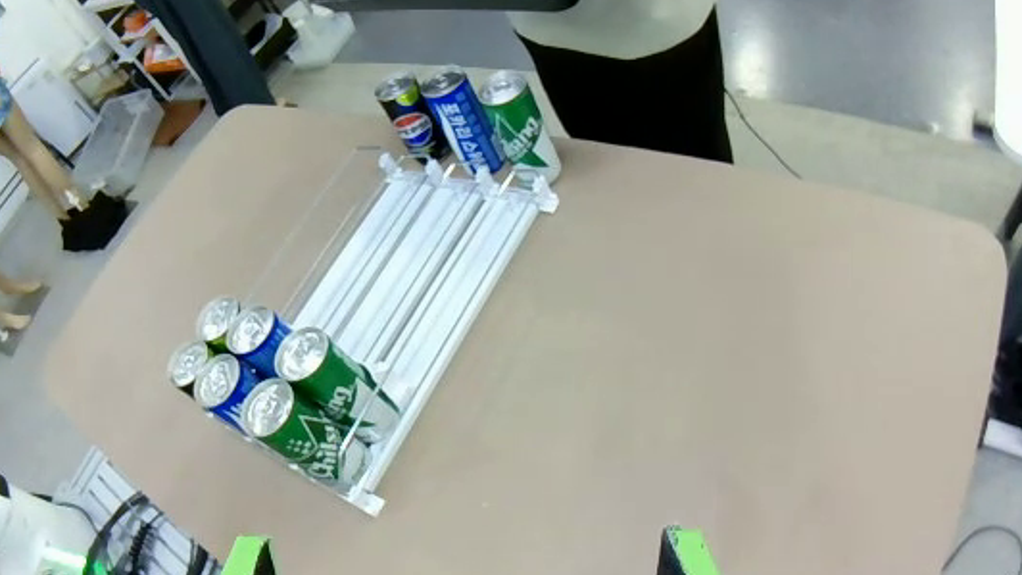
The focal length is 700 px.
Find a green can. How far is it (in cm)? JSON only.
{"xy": [510, 102], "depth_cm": 66.6}
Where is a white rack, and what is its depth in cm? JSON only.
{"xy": [408, 275], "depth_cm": 76.0}
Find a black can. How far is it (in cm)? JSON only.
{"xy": [398, 93], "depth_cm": 76.4}
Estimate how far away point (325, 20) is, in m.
2.930
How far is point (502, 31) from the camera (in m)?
2.565
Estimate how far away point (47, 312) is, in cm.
278.8
